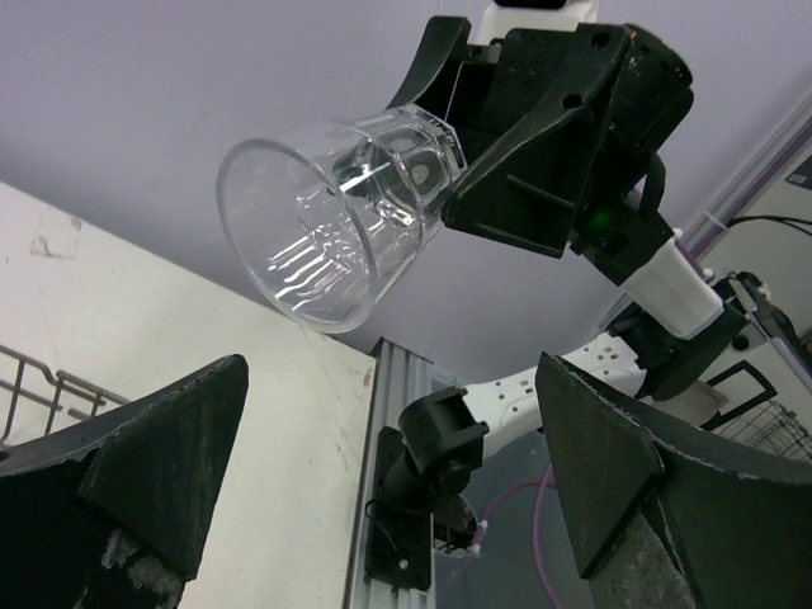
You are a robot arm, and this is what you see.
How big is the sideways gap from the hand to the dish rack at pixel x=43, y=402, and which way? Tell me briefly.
Roughly 324 millimeters to the left.
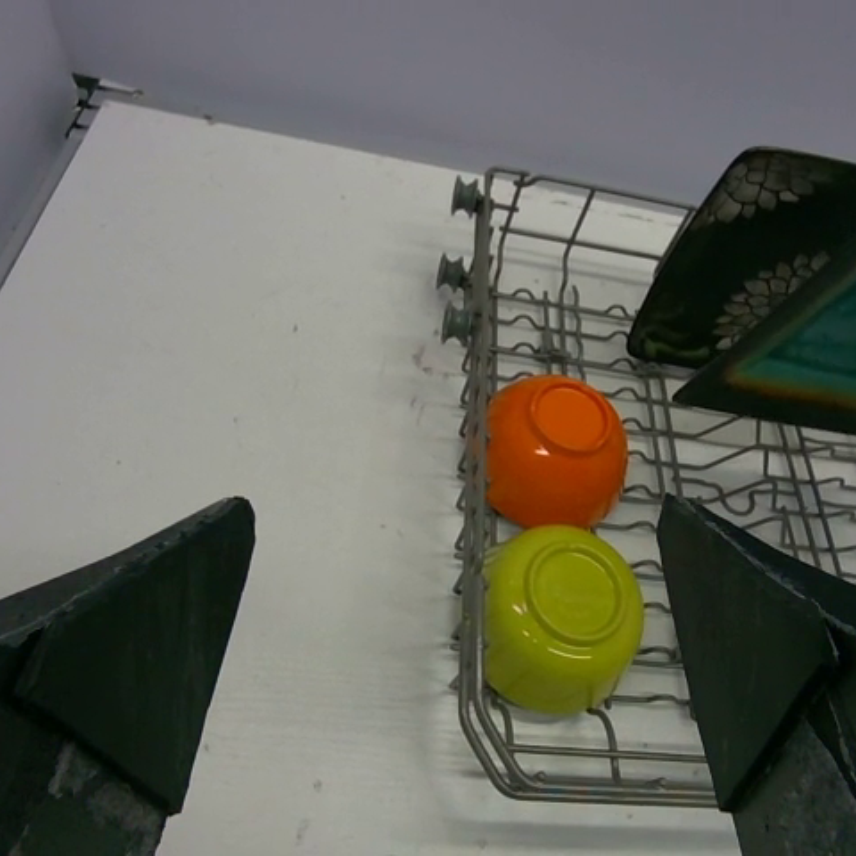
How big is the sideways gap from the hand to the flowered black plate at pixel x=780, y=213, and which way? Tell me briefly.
Roughly 205 millimeters to the right.
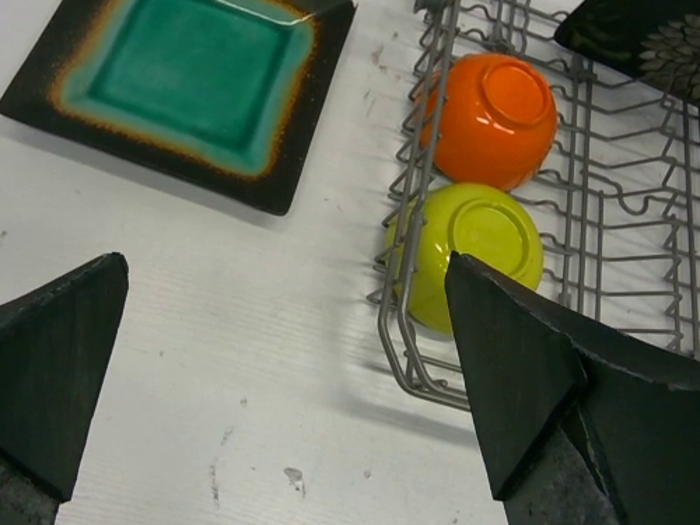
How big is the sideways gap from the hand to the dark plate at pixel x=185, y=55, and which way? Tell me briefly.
Roughly 87 millimeters to the left.
